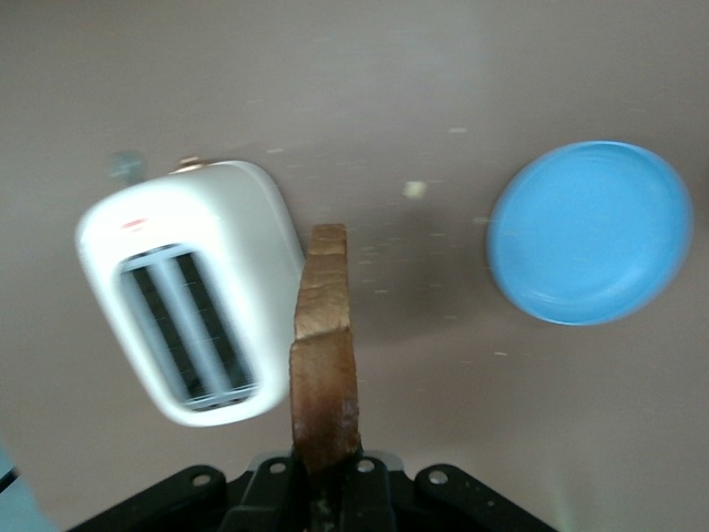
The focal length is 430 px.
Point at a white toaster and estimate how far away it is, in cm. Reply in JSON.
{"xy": [187, 321], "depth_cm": 36.1}
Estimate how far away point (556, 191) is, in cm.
45.4
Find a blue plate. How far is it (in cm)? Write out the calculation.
Position in the image: (593, 233)
Edge pixels: (590, 142), (590, 325)
Apparent size = 325 - 142 = 183 px
Physical size ~ 19.8 cm
Distance = focal length * physical size / apparent size = 430 * 19.8 / 183 = 46.5 cm
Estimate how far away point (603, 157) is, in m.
0.43
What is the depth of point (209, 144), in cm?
46.9
